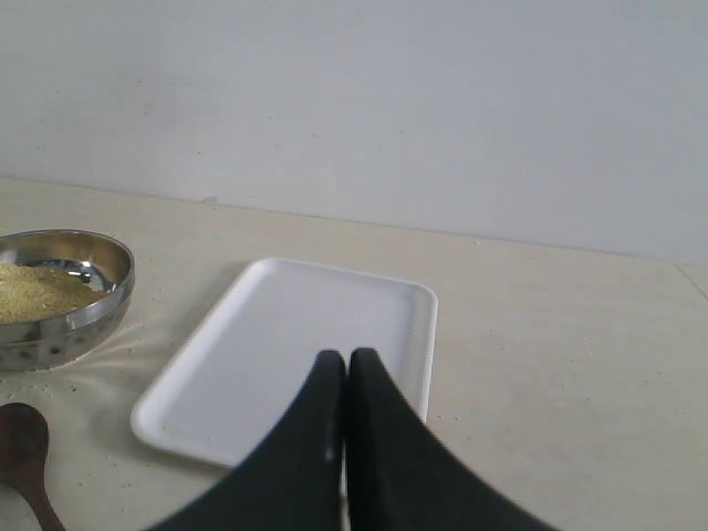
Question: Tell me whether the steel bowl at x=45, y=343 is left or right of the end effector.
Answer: left

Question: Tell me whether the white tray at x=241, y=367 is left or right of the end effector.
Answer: left

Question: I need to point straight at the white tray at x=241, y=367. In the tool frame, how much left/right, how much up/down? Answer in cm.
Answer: left by 8.4 centimetres and down by 17.3 centimetres

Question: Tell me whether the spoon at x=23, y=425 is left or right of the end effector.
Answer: left

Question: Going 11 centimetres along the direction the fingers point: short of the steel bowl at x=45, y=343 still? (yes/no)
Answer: yes

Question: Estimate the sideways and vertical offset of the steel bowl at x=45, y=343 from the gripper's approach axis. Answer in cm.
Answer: left by 20.5 centimetres and down by 12.3 centimetres

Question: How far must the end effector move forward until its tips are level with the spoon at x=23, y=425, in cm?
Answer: 19.0 centimetres

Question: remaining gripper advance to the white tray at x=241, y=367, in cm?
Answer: 27.2 centimetres

